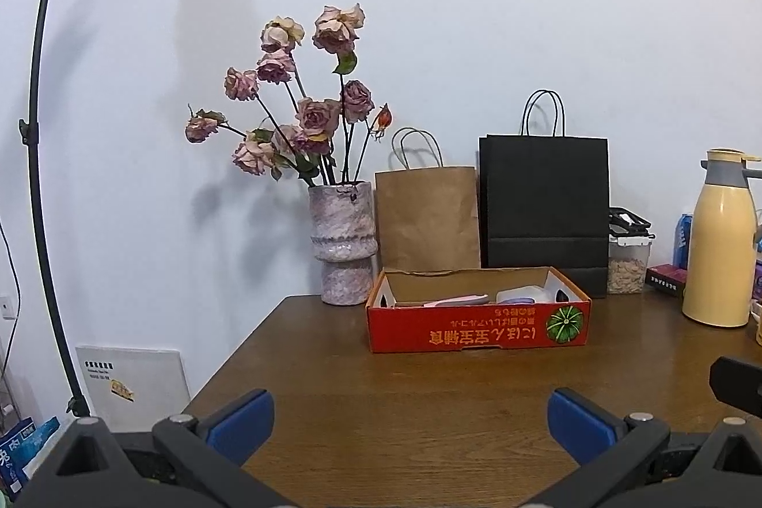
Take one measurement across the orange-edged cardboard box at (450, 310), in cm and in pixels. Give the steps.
Actual span ≈ 33.0 cm
Edge pixels: (367, 312), (590, 307)
Span in pixels = sqrt((590 - 367)^2 + (312 - 307)^2) = 223 px
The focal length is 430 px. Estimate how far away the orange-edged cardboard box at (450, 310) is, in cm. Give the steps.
Depth = focal length * actual span / span in pixels = 430 * 33.0 / 223 = 63.6 cm
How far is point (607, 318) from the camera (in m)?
0.729
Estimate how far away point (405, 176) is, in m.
0.868
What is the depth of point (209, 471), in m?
0.070
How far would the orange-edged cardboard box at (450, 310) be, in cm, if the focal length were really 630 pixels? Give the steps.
Depth = focal length * actual span / span in pixels = 630 * 33.0 / 223 = 93.2 cm
